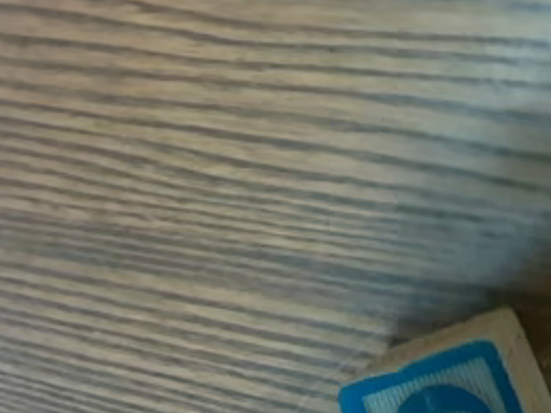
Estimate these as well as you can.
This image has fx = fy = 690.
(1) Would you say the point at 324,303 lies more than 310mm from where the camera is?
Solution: no
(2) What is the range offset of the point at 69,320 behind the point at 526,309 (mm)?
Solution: about 47mm
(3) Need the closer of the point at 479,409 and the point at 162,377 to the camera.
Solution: the point at 479,409
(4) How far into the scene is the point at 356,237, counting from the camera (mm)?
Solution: about 147mm
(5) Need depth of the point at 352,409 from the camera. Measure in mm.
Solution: about 114mm
